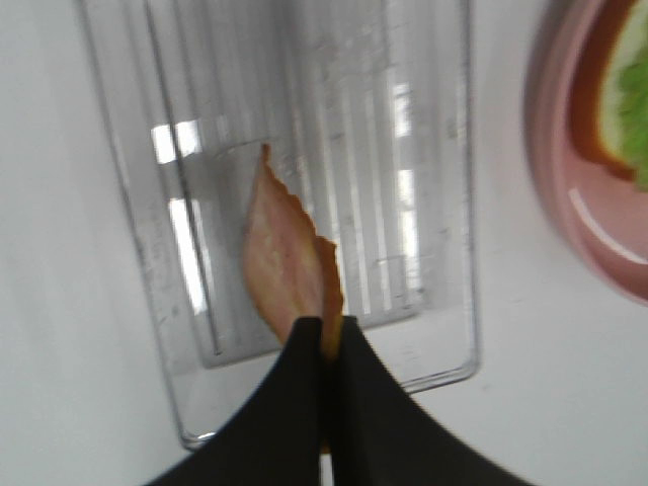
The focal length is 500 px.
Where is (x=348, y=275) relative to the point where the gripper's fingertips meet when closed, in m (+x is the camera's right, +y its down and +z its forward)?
(0.014, -0.004, 0.134)

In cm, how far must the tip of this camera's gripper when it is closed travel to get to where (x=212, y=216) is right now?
12.7

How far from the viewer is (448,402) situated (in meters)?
0.287

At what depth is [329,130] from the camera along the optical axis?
23.1 centimetres

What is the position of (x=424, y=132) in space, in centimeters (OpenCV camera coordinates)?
(4.9, -4.2, 23.8)

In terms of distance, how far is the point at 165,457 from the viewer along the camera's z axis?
26.0 cm

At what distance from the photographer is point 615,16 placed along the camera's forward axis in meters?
0.217

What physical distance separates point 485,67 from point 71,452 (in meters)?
0.274

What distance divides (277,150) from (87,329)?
4.81 inches

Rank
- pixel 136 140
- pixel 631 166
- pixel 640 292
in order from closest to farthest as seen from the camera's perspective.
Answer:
1. pixel 136 140
2. pixel 631 166
3. pixel 640 292

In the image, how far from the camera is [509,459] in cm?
30.7

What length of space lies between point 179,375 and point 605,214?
0.235m

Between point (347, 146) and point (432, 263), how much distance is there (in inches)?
3.06

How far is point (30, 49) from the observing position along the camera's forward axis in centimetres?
20.0

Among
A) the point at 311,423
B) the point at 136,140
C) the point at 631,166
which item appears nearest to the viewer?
the point at 311,423

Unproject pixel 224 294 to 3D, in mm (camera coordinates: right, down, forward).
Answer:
(-48, 36, 243)

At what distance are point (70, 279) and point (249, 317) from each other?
8.3cm

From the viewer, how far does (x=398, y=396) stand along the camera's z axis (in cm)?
8.2

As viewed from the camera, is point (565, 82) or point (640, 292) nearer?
point (565, 82)

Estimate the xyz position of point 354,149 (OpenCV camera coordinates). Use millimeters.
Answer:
(15, -34, 235)

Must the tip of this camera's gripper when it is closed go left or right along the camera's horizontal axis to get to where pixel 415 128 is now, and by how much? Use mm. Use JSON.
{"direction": "right", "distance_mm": 44}

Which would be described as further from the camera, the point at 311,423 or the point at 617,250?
the point at 617,250

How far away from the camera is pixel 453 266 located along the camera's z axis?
0.865ft

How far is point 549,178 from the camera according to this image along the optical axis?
0.246 metres

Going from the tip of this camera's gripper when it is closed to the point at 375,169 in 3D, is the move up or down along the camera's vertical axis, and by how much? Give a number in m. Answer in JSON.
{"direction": "up", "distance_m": 0.056}

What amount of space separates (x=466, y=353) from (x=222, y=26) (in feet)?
0.689

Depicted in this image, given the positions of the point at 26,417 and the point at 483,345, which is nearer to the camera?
the point at 26,417
